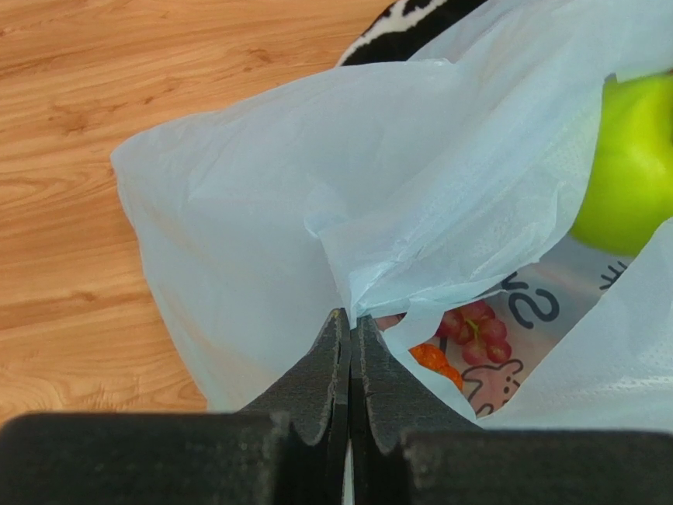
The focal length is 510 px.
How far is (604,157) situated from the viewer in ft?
0.61

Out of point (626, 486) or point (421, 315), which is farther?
point (421, 315)

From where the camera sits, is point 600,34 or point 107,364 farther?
point 107,364

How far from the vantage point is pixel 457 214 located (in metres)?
0.15

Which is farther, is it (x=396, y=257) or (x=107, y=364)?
(x=107, y=364)

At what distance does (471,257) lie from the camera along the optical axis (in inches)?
6.09

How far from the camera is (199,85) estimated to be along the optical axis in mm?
479

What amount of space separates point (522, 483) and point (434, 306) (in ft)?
0.41

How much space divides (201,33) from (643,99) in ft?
1.42

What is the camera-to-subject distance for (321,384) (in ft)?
0.30

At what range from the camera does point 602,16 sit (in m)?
0.17

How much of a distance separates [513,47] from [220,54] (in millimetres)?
377

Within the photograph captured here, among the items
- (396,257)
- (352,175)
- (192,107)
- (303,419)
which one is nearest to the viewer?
(303,419)

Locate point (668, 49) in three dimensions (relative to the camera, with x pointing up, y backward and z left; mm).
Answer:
(74, -179, -121)

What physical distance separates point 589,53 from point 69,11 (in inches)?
20.85

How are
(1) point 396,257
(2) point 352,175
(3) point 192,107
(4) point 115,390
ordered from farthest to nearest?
(3) point 192,107 → (4) point 115,390 → (2) point 352,175 → (1) point 396,257

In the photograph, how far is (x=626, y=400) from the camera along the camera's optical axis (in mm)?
167

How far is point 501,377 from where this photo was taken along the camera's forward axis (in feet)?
1.20

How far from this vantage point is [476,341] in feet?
1.21

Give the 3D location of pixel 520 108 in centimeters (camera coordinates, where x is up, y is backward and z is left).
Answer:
(4.5, -15.5, -5.7)

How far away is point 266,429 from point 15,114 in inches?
21.69

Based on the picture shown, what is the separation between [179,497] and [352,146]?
0.19 metres

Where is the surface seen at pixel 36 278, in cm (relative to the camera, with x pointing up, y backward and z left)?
(-2.2, -42.2, 24.8)
